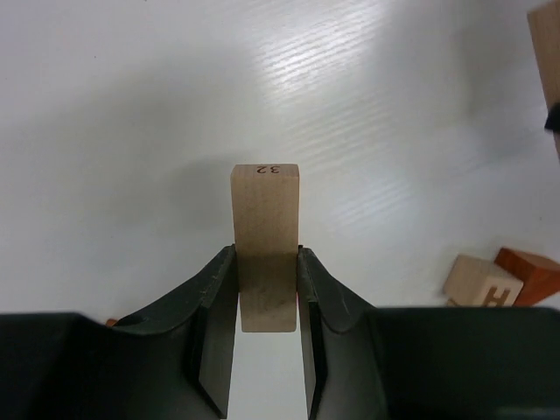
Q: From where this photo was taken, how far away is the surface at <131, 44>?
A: about 17.4 cm
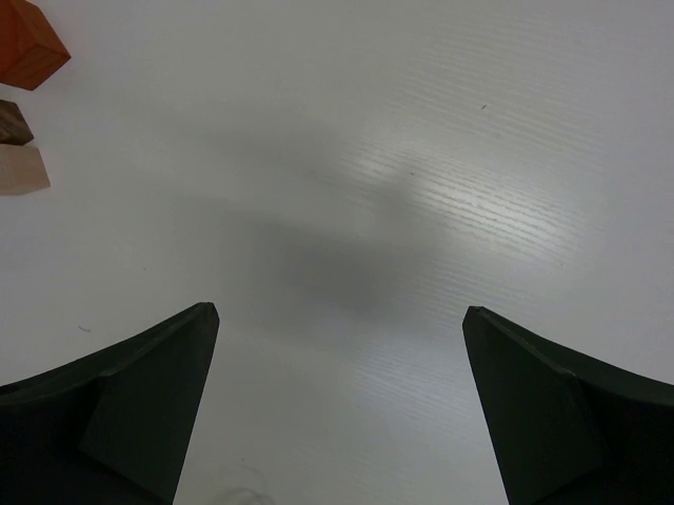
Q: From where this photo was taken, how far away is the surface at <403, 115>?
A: about 27.4 cm
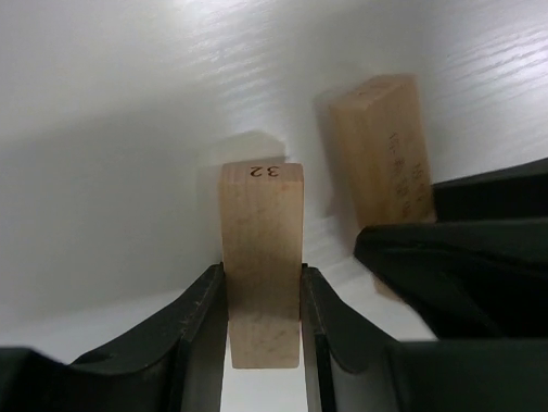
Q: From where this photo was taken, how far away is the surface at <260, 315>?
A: about 14.2 cm
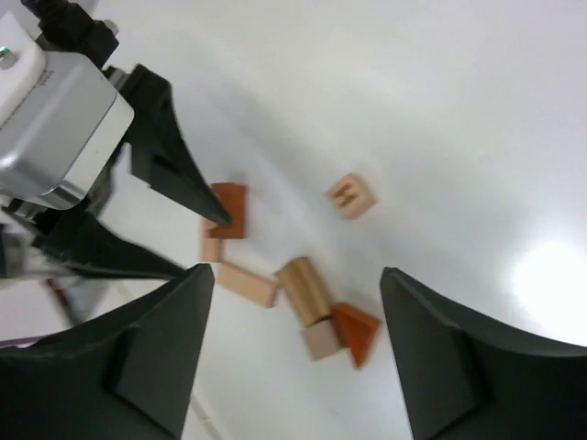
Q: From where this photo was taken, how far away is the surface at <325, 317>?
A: about 32.6 cm
